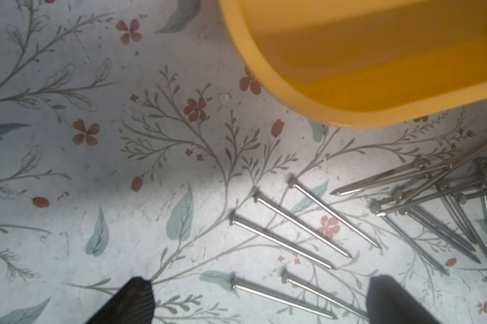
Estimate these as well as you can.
The off-center distance of the storage box located at (289,17) from the gripper centerline is 1.8 centimetres right.
The up/down move of the end effector in its own frame that lines it up with the storage box located at (289,17) is 7.4 centimetres up.
